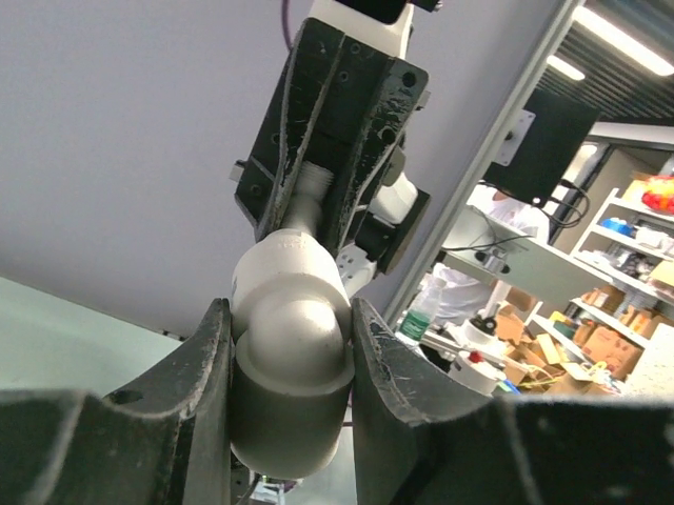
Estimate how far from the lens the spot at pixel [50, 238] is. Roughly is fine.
The camera depth at the spot at pixel [50, 238] is 75 centimeters.

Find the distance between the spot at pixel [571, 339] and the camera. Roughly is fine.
The spot at pixel [571, 339] is at a depth of 431 centimeters.

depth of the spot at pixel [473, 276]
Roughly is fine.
The camera sees the spot at pixel [473, 276] at a depth of 104 centimeters.

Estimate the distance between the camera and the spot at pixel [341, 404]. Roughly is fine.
The camera depth at the spot at pixel [341, 404] is 12 centimeters.

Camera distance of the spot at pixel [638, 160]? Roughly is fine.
Looking through the camera, the spot at pixel [638, 160] is about 442 centimeters away.

